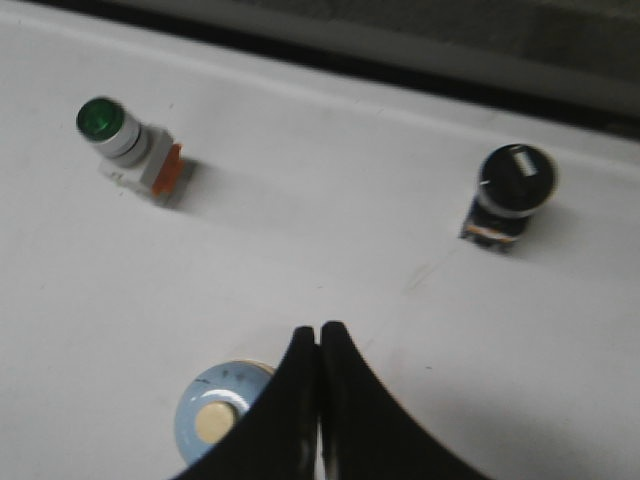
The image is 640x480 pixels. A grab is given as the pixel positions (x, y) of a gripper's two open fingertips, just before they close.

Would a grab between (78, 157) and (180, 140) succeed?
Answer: Yes

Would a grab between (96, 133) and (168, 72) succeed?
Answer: No

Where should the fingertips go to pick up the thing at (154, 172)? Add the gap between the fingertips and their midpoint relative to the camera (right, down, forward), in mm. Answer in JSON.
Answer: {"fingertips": [[93, 181], [166, 115]], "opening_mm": 57, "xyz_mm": [-109, -47, 289]}

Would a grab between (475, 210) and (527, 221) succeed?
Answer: No

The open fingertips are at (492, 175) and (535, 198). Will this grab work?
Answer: No

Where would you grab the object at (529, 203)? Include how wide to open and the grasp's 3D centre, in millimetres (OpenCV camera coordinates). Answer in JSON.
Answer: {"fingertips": [[453, 178], [554, 229]], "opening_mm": 57, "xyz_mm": [98, -13, 262]}

